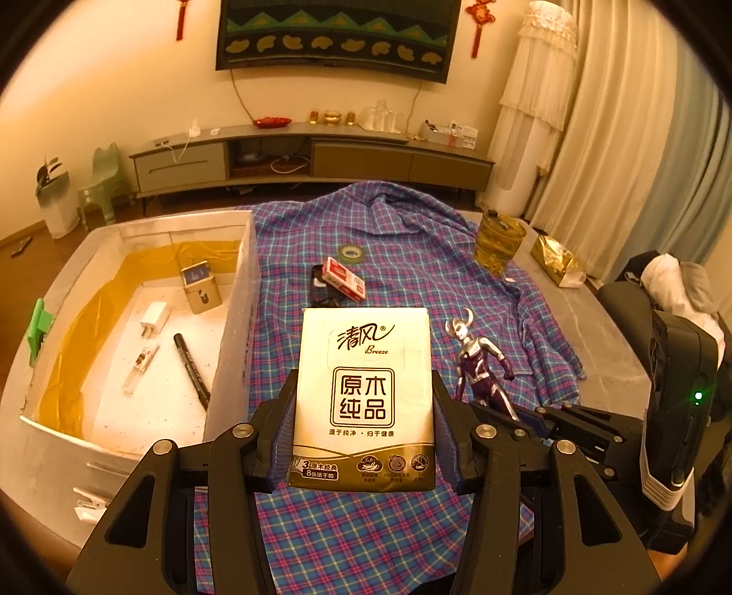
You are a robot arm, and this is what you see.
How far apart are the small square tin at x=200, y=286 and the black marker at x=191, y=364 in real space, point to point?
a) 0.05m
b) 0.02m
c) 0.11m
c) 0.11m
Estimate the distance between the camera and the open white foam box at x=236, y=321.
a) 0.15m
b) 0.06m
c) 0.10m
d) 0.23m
d) 0.23m
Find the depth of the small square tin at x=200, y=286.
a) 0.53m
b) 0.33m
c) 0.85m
b) 0.33m
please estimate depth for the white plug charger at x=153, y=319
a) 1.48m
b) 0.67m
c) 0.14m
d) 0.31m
d) 0.31m
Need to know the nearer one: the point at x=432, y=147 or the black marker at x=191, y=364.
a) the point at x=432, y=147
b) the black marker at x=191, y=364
b) the black marker at x=191, y=364
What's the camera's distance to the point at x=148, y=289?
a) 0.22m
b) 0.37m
b) 0.37m
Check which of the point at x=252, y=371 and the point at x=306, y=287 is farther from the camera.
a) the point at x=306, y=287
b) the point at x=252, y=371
a) the point at x=306, y=287
